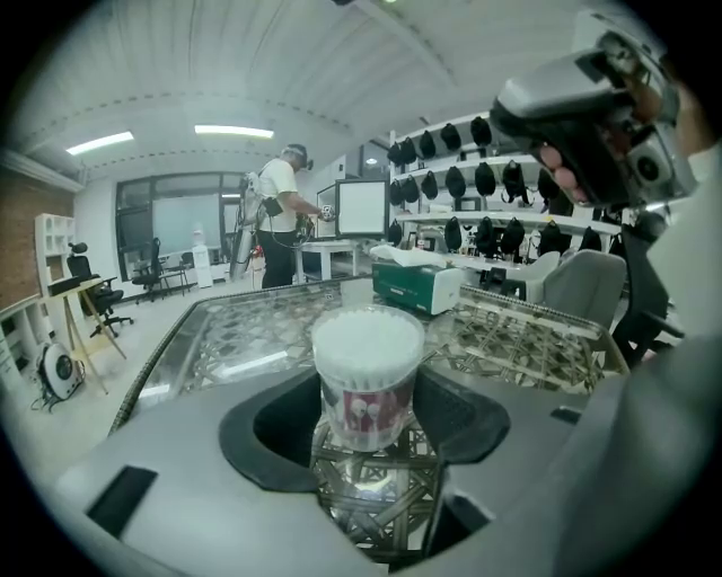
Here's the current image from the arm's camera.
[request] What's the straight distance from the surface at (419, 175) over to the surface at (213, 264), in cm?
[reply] 442 centimeters
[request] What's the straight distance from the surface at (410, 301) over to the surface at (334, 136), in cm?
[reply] 375 centimeters
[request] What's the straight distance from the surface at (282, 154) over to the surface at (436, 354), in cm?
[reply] 164 centimeters
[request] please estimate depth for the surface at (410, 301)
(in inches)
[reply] 12 inches
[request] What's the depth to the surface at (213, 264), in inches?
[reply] 124 inches
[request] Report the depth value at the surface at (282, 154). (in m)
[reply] 1.09 meters
